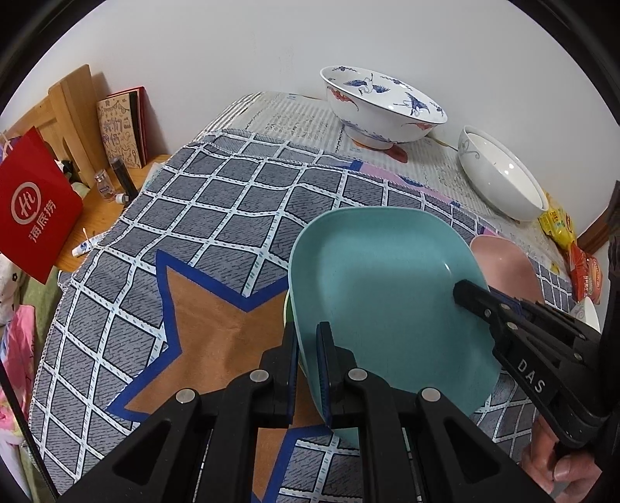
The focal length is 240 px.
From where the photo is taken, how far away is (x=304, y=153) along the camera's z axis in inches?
9.84

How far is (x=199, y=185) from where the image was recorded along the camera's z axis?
20.4 centimetres

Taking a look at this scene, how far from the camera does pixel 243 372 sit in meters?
0.134

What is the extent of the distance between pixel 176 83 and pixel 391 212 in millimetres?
516

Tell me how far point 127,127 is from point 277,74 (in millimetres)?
371

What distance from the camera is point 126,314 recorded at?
125mm

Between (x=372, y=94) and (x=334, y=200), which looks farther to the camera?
(x=372, y=94)

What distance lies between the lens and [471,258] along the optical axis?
14.8 centimetres

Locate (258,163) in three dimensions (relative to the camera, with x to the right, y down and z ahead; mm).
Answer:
(-50, -112, 230)

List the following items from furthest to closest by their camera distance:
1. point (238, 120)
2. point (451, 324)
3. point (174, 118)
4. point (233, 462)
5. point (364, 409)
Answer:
point (174, 118) > point (238, 120) > point (451, 324) > point (364, 409) > point (233, 462)

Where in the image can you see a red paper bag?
(35,221)

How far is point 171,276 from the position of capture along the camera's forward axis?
141 millimetres

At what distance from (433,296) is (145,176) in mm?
610

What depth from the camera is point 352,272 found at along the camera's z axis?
0.507ft

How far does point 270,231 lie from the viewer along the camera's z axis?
0.563 feet

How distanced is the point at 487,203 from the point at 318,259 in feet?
1.069

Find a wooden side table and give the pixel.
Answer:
[97, 205]

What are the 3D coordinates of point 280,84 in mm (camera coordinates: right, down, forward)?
(-46, -335, 334)

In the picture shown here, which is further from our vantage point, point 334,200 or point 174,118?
point 174,118
